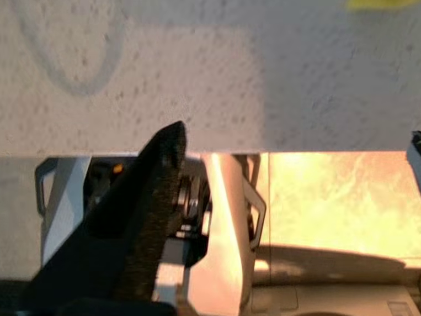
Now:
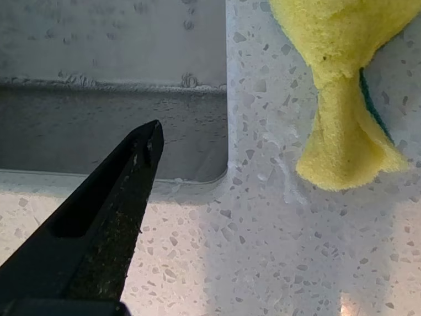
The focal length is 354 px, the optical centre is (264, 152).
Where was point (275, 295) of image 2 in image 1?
[308, 52]
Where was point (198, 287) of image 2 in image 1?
[241, 51]
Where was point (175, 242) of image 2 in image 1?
[220, 6]
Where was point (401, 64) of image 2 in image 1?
out of view
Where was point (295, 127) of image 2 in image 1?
out of view
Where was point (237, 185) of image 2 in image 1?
out of view
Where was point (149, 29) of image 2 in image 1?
out of view
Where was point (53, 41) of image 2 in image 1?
out of view
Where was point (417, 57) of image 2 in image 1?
out of view
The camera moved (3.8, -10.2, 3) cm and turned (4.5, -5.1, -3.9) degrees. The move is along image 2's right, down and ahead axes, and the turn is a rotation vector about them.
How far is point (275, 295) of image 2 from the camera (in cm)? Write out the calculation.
In image 1: (308, 52)
Lens distortion: small
Corrected for the turn = (308, 52) rotated by (-4.5, 5.1, 3.9) degrees = (345, 84)
Shift in y = 84 − 295 = -211 px
Pixels from centre = 84 − 152 = -68 px
Depth = (focal length × move down − pixels from centre × move ahead) / shift = (354 × (-10.2) − (-68) × 3) / (-211) = (-3610.8 − (-204)) / (-211) = -3406.8 / (-211) = 16.1 cm
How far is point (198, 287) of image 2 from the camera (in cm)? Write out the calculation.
In image 1: (241, 51)
Lens distortion: small
Corrected for the turn = (241, 51) rotated by (-4.5, 5.1, 3.9) degrees = (279, 80)
Shift in y = 80 − 287 = -207 px
Pixels from centre = 80 − 152 = -72 px
Depth = (focal length × move down − pixels from centre × move ahead) / shift = (354 × (-10.2) − (-72) × 3) / (-207) = (-3610.8 − (-216)) / (-207) = -3394.8 / (-207) = 16.4 cm
